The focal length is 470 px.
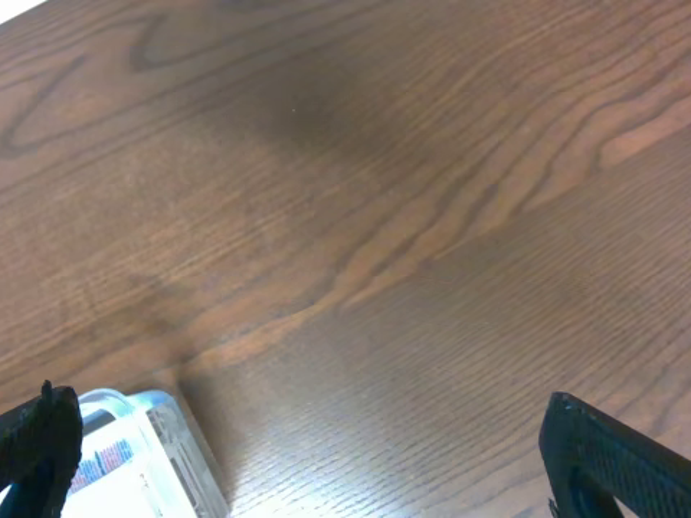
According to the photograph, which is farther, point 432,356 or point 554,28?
point 554,28

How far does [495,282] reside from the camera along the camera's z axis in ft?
1.15

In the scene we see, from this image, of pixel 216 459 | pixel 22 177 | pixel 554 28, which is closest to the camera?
pixel 216 459

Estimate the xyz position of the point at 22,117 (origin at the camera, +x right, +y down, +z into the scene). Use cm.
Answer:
(-26.5, -11.6, 36.0)

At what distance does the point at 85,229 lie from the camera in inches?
13.75

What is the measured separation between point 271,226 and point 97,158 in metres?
0.15

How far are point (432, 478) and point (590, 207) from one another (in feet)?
0.75

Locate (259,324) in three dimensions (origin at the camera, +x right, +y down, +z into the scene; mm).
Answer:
(-64, 49, 343)

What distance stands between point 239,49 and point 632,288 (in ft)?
1.15

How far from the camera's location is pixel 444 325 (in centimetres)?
34.6

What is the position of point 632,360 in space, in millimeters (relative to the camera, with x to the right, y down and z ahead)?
(203, 72, 346)

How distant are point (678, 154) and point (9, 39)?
54.4 centimetres

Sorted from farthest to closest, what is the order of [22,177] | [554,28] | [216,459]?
[554,28]
[22,177]
[216,459]

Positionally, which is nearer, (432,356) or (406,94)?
(432,356)

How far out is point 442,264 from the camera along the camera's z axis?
352 mm

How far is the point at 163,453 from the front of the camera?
0.27 meters

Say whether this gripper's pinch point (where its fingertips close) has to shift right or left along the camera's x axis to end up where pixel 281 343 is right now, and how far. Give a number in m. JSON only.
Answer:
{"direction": "left", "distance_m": 0.040}

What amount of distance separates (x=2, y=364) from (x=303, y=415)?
23.2 cm

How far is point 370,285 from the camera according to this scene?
13.72 inches

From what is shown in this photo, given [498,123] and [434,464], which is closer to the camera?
[434,464]

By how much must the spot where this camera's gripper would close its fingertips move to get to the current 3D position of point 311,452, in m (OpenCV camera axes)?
(-0.017, 0.104, 0.237)

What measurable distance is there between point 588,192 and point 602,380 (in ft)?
0.45

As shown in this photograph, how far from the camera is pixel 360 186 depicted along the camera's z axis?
1.177 feet

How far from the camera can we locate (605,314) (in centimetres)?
35.0

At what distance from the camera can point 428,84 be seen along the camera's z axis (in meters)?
0.37

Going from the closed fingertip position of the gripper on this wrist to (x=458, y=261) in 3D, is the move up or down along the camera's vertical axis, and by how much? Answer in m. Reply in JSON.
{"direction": "up", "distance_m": 0.033}

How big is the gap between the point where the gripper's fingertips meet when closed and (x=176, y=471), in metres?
0.22
